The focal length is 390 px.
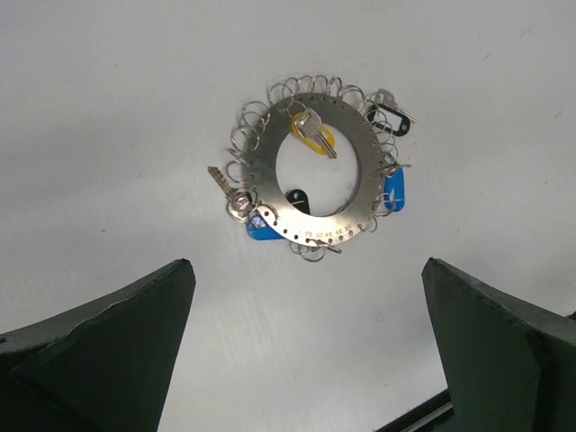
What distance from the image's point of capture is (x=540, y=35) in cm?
45.4

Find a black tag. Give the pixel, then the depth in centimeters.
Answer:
(389, 117), 38.4 centimeters

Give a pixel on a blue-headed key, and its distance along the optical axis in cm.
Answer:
(393,191), 38.8 cm

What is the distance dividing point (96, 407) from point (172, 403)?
270 millimetres

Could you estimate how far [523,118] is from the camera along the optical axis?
1.468 ft

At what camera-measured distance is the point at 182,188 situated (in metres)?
0.32

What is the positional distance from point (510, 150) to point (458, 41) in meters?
0.14

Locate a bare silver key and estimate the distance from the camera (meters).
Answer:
[223, 184], 0.334 meters

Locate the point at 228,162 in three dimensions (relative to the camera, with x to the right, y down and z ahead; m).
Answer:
(-0.050, -0.045, 0.335)

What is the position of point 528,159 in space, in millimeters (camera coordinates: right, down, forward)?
(291, -68, 452)

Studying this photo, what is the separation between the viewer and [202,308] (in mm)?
331

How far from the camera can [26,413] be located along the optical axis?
65mm

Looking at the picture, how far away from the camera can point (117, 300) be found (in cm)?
10.3

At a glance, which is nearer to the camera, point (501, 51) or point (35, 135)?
point (35, 135)

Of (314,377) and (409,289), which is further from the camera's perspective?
(409,289)

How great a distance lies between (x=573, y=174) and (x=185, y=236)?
1.591 feet

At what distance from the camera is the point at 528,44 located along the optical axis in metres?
0.45

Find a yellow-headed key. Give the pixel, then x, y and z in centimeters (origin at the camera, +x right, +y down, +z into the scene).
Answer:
[312,133], at (2.3, -7.4, 35.4)

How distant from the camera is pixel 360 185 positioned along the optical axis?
1.223 ft

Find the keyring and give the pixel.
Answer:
(263,172)

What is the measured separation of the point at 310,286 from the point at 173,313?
243 millimetres

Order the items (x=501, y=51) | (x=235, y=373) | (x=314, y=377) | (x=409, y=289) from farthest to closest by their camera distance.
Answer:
(x=501, y=51)
(x=409, y=289)
(x=314, y=377)
(x=235, y=373)
